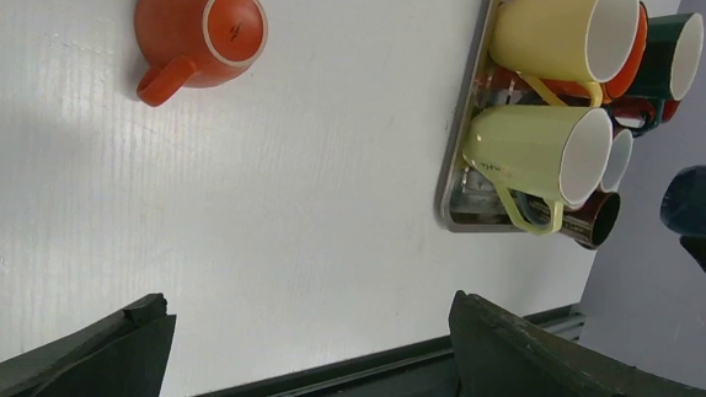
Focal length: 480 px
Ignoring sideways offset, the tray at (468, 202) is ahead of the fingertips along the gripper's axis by 11.1 inches.
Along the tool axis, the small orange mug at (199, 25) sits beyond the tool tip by 5.8 inches.
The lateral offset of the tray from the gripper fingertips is 6.4 inches right.
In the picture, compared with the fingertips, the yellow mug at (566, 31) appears higher.
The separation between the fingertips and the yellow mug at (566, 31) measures 14.4 inches.
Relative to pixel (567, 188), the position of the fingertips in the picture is lower.
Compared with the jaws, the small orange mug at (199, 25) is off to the left.
